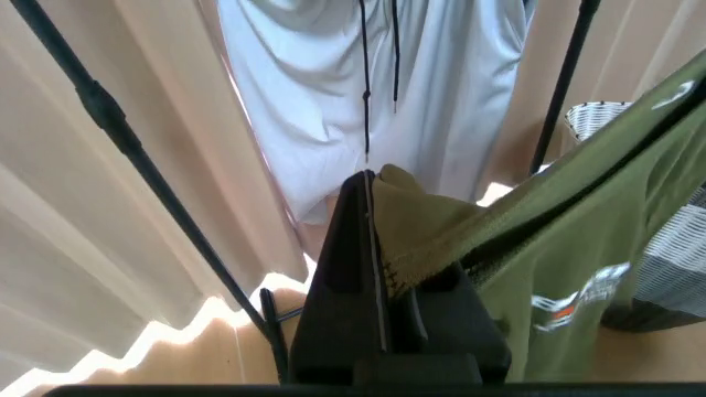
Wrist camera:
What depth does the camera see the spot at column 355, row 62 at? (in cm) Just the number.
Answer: 47
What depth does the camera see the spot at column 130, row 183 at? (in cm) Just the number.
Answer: 77
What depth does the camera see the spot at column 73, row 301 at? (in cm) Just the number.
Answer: 90
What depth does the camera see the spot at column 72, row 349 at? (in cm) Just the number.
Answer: 101
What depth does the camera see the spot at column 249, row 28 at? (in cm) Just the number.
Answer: 53
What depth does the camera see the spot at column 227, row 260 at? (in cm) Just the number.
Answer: 98
